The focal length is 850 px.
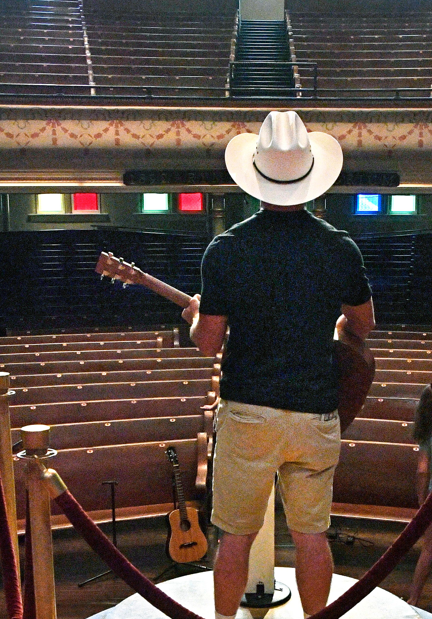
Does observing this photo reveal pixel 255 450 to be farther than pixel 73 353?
No

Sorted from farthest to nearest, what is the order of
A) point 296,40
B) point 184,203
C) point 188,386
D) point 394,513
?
point 184,203 → point 296,40 → point 188,386 → point 394,513

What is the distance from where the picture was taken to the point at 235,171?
2.69m

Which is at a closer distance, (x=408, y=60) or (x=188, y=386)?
(x=188, y=386)

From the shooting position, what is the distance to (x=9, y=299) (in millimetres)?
15679

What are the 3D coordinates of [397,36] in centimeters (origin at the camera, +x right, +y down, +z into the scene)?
(336, -501, 1582)

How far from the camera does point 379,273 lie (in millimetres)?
16325

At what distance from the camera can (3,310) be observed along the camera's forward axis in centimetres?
1545

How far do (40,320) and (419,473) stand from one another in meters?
11.7

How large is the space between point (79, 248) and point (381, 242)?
6038 millimetres

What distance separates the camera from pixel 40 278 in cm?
1623

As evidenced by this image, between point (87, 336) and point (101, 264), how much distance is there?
8509 millimetres

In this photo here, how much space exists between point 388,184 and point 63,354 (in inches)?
225

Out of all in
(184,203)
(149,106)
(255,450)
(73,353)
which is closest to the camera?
(255,450)

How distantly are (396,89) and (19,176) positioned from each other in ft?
19.4

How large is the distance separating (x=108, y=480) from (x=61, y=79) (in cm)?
998

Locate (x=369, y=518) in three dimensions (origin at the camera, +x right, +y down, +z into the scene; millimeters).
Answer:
(1114, 1521, 6003)

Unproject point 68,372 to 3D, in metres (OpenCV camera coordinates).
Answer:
(-1.45, 0.64, 8.54)

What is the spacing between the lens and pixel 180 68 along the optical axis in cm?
1481

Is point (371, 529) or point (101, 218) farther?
point (101, 218)

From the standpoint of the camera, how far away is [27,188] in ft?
41.5

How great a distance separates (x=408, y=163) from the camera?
12.7m

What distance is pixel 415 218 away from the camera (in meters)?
18.6
